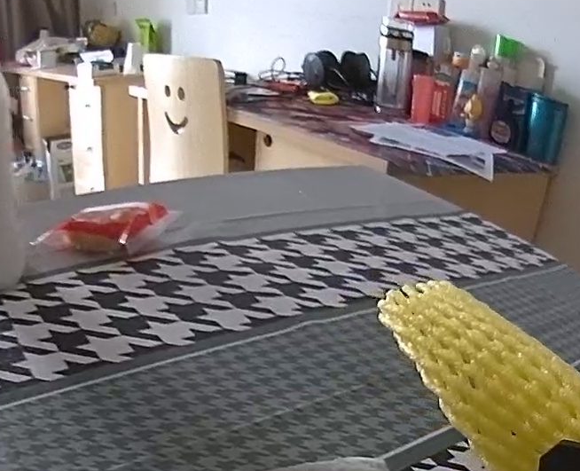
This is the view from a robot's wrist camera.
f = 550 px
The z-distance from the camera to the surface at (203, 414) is 23.1 centimeters.
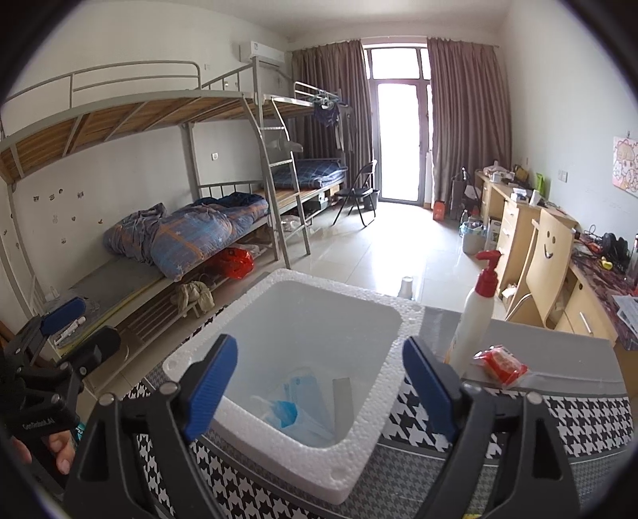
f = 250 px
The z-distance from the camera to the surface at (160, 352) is 127.1 centimeters.
